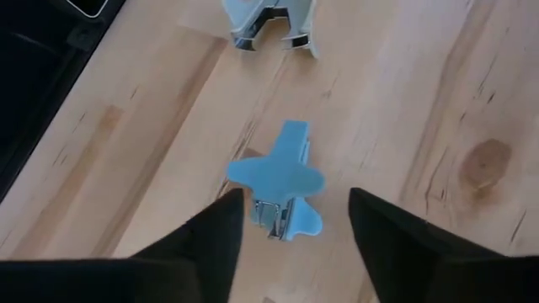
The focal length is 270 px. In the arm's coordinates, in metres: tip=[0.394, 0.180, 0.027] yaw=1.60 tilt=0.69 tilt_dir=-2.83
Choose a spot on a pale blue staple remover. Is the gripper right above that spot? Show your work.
Pale blue staple remover: pixel (282, 180)
Spot straight below the gripper: (301, 197)
Offset right in the picture ≈ -0.007 m
Offset up in the picture ≈ 0.006 m
Picture right, in the arm's axes = (cos(yaw), sin(yaw)) = (cos(1.60), sin(1.60)) = (-0.029, 1.000)
Picture up, in the arm's axes = (-sin(yaw), cos(yaw)) = (-1.000, -0.029)
Move = offset right × picture right + offset up × picture up = -0.007 × (-0.029, 1.000) + 0.006 × (-1.000, -0.029) = (-0.006, -0.007) m
Target = tip + move = (0.394, 0.180) + (-0.006, -0.007) = (0.388, 0.173) m
Distance to move = √((-0.006)² + (-0.007)²) = 0.009 m
Lined up (within 0.02 m)? 0.009 < 0.02, so yes
